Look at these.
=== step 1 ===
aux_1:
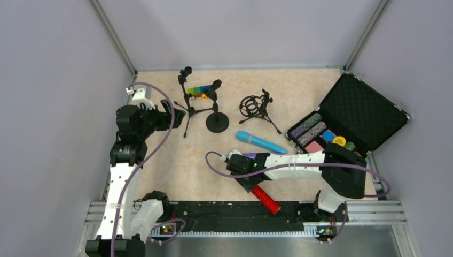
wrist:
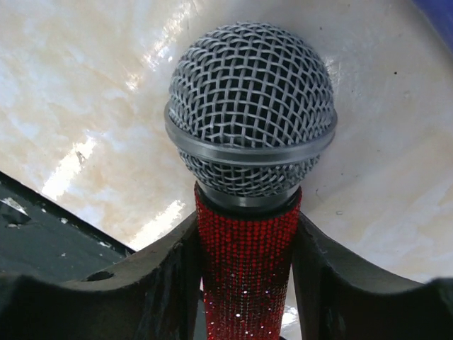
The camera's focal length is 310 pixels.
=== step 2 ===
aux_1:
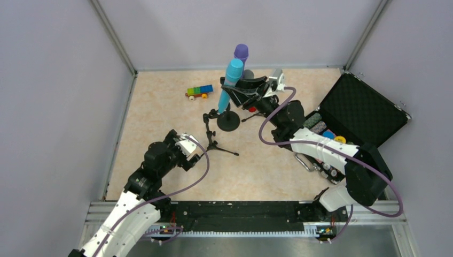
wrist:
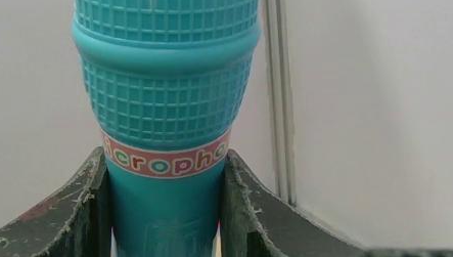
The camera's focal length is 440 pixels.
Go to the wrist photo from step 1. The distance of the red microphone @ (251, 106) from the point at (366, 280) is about 5 centimetres.
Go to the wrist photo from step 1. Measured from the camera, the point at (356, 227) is 15 centimetres away.
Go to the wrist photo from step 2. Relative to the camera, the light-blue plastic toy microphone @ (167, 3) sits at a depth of 8 centimetres.
